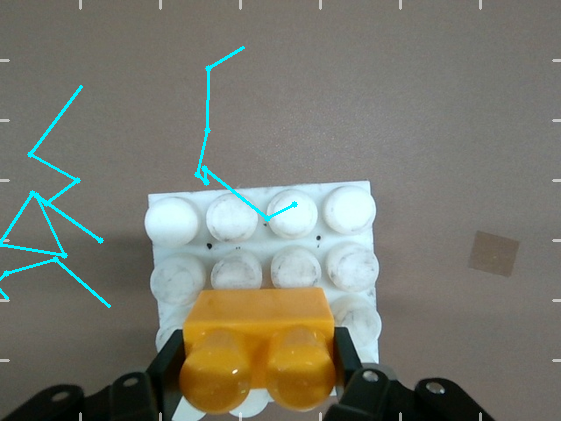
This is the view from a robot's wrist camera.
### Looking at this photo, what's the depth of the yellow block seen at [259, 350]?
0.137 m

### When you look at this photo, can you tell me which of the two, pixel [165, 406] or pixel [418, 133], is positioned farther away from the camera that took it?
Pixel [418, 133]

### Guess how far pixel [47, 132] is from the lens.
0.189 m

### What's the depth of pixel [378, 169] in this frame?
0.200 m

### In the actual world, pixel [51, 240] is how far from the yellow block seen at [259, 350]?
0.141 m

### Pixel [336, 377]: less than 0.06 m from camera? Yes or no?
No

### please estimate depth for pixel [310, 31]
0.194 m

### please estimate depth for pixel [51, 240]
0.193 m

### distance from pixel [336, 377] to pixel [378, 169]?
0.118 m

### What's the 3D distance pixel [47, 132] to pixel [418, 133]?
0.213 m

